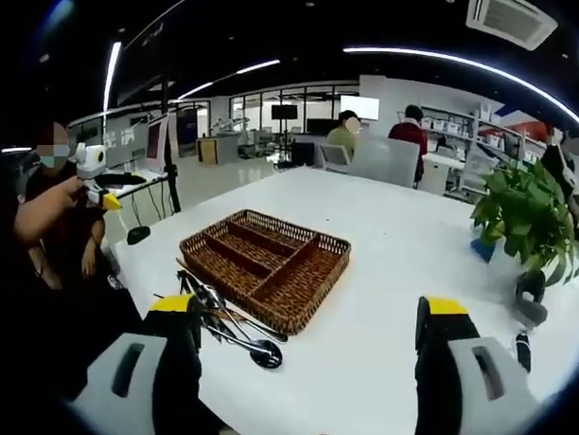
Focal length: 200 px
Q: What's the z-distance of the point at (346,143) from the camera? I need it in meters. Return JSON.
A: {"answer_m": 1.96}
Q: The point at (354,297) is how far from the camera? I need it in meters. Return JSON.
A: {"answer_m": 0.36}
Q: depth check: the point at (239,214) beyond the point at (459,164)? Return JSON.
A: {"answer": false}
